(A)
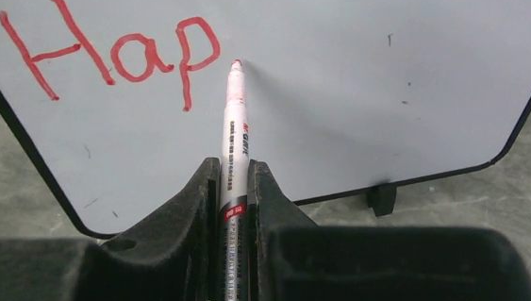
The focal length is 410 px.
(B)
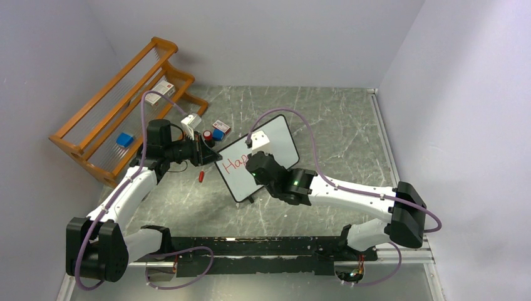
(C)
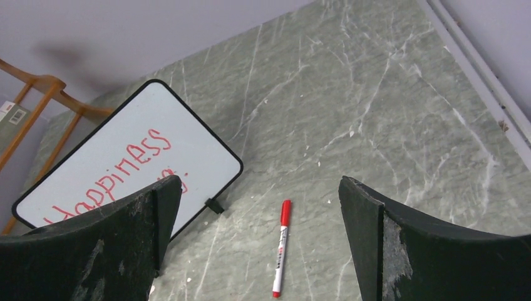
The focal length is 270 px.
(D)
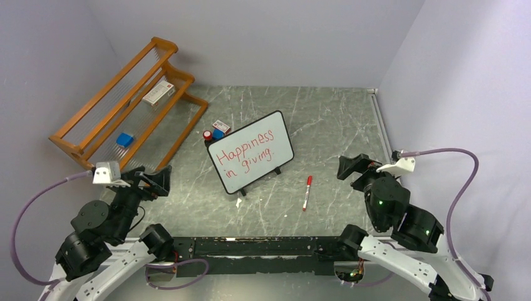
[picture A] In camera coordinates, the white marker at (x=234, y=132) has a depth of 15.3 cm.
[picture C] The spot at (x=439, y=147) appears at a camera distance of 39.7 cm.
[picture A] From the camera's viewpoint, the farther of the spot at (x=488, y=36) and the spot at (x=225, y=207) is the spot at (x=488, y=36).
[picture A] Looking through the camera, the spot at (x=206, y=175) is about 13.4 cm away.
